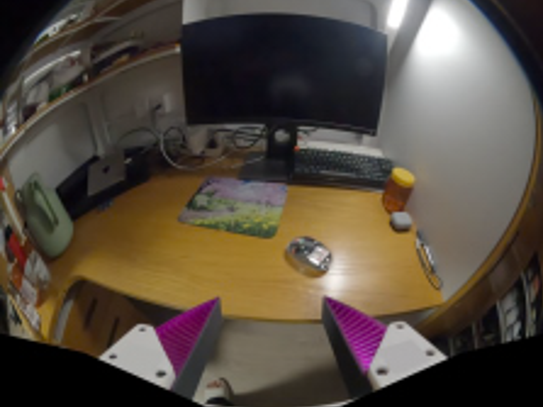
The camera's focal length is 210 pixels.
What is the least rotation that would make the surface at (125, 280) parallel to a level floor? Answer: approx. 0°
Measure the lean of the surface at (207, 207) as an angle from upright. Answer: approx. 88°
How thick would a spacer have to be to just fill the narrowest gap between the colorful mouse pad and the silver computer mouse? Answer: approx. 5.8 centimeters
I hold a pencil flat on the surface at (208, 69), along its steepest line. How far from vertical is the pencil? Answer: approx. 2°
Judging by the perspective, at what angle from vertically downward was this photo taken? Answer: approx. 50°
